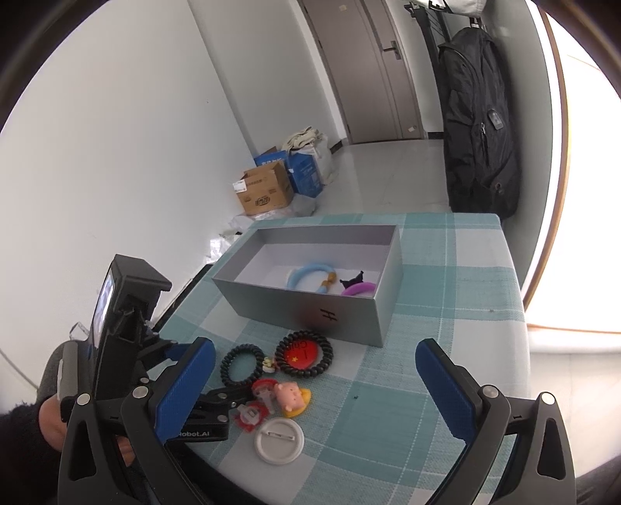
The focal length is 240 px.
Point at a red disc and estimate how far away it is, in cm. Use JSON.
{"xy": [300, 355], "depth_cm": 20.6}
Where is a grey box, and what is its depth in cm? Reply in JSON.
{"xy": [326, 311], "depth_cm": 18.8}
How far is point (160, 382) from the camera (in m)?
0.07
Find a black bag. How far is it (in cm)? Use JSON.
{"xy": [479, 151], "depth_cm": 33.1}
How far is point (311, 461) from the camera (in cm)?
13.4
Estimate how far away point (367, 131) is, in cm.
220.0
